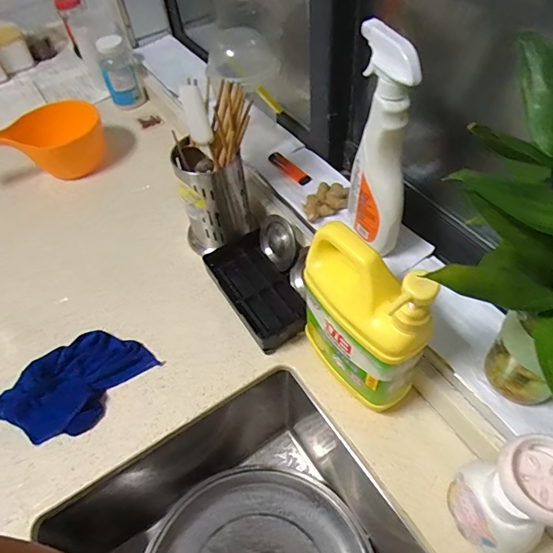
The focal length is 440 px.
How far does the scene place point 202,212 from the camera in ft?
2.14

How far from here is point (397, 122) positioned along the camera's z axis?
466 millimetres

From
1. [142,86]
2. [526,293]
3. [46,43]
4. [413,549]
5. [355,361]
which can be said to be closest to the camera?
[526,293]

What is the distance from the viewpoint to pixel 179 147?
64.1 centimetres

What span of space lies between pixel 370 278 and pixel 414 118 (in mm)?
410

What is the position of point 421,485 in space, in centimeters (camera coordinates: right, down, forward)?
(16.4, 23.7, 49.7)

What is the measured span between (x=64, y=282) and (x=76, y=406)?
22.8 cm

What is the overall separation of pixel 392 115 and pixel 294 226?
23.8cm

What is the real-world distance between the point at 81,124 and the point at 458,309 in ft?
2.34

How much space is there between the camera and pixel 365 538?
0.64 metres

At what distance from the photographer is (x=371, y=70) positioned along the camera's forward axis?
18.01 inches

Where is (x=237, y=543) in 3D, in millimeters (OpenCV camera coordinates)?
(-58, 393, 647)

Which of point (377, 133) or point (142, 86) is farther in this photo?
point (142, 86)

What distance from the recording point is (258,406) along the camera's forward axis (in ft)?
2.45

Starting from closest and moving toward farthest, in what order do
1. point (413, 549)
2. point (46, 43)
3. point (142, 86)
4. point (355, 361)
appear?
point (355, 361), point (413, 549), point (142, 86), point (46, 43)

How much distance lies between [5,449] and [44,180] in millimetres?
528

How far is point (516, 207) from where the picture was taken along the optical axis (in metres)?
0.25

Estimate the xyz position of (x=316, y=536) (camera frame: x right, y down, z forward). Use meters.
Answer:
(0.060, 0.386, 0.652)

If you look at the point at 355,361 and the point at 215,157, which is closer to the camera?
the point at 355,361

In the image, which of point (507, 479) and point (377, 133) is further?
point (377, 133)

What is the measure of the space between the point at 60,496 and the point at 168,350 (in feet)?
0.70

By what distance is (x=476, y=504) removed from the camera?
41.7 centimetres

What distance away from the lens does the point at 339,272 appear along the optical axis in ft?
1.46
